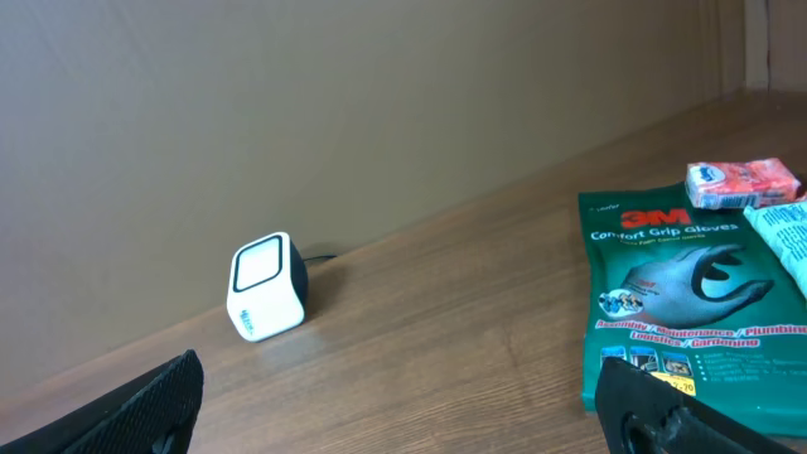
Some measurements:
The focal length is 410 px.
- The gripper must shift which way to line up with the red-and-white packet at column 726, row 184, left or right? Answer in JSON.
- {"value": "right"}
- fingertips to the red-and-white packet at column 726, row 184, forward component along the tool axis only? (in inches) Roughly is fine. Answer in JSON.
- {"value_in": 11}
